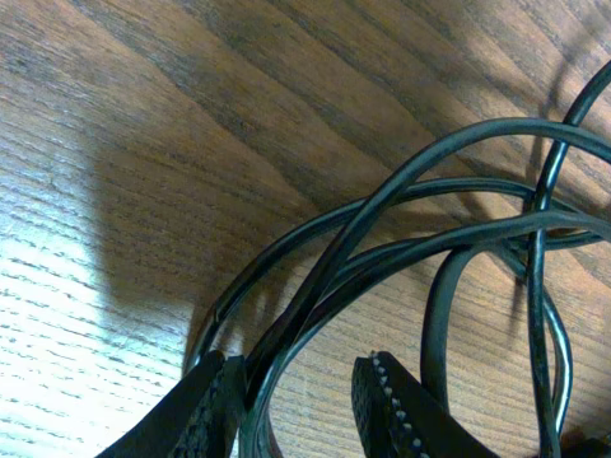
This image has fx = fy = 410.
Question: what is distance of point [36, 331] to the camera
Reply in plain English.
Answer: Point [36, 331] sits 9.8cm from the camera.

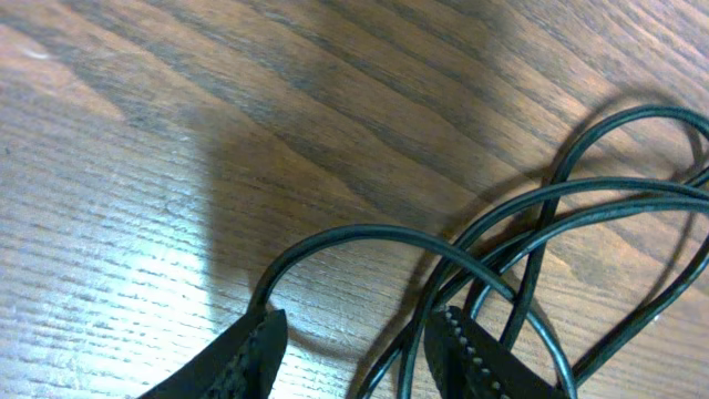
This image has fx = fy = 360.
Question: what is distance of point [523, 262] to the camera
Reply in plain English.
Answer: Point [523, 262] sits 13.2cm from the camera.

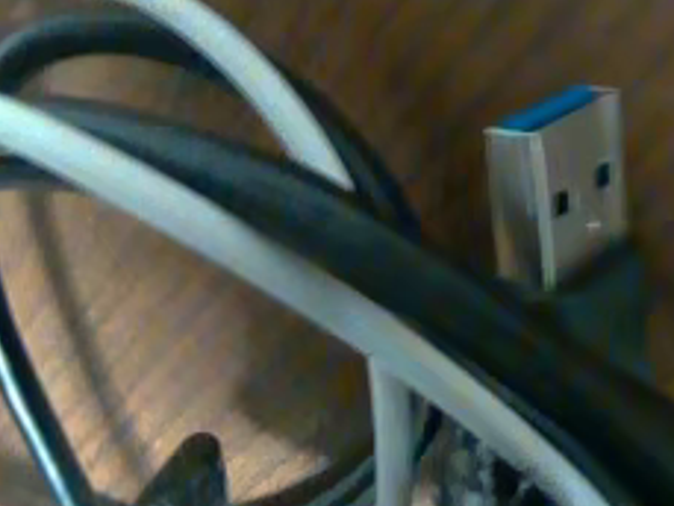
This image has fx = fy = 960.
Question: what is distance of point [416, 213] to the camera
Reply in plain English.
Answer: Point [416, 213] sits 9.0cm from the camera.

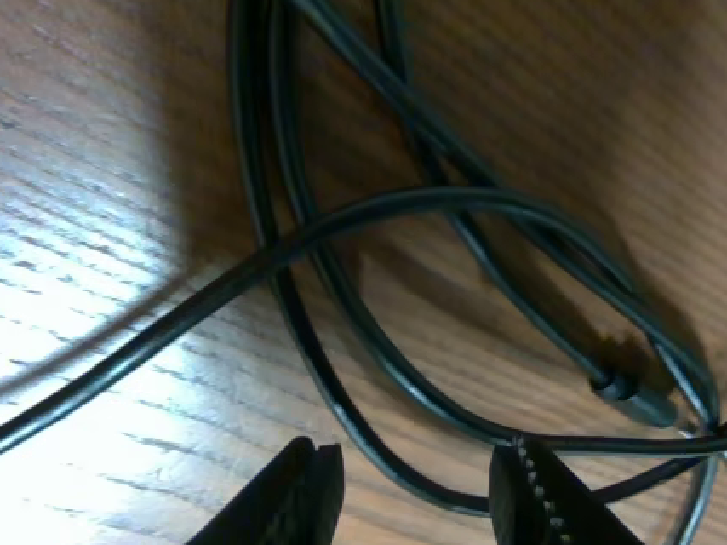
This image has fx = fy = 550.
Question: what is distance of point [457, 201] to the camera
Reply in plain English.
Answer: Point [457, 201] sits 10.2cm from the camera.

